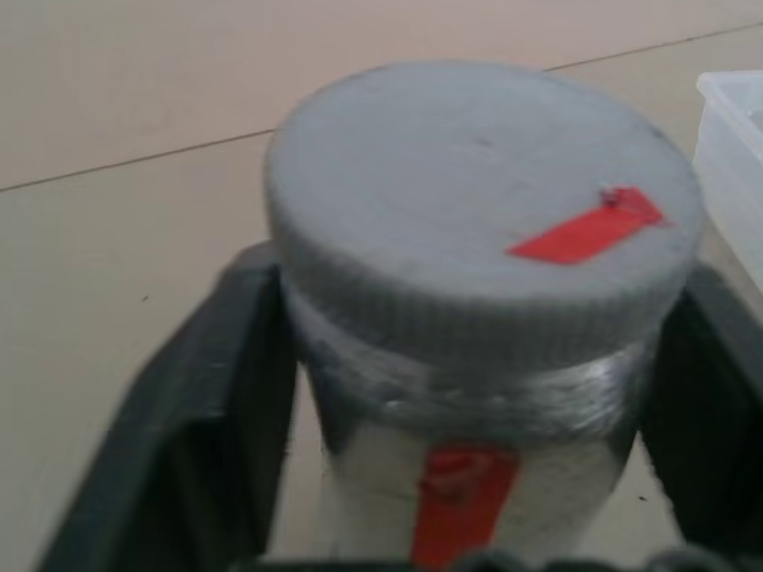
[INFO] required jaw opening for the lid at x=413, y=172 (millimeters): 44
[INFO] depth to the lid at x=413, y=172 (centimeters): 6
